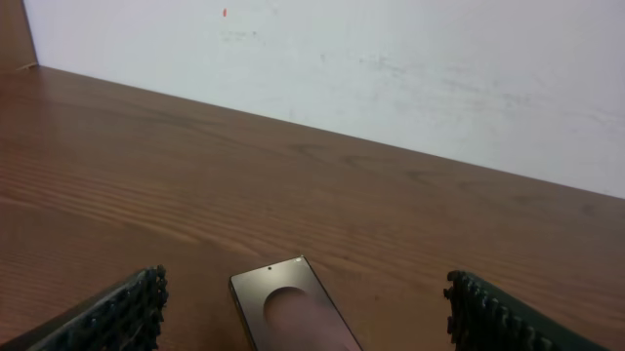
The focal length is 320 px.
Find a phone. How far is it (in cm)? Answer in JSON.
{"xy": [291, 320], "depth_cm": 26.0}
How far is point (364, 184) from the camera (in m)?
0.479
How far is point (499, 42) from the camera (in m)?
0.523
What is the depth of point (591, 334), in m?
0.323
